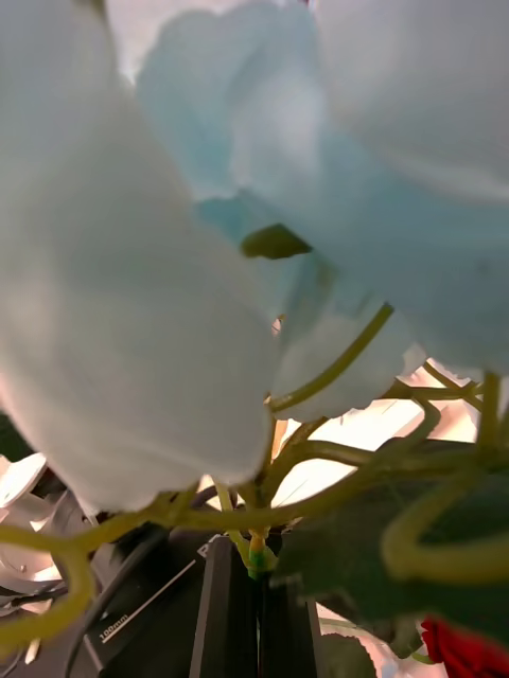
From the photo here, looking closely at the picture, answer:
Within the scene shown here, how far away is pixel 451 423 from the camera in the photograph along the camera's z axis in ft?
1.601

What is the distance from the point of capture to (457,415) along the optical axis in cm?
48.8

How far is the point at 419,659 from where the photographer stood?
1.147 feet

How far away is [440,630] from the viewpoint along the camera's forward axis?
1.036 feet

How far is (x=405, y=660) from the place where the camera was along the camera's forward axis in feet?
1.175

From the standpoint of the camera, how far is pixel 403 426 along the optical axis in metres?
0.539

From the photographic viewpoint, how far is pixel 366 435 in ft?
1.880
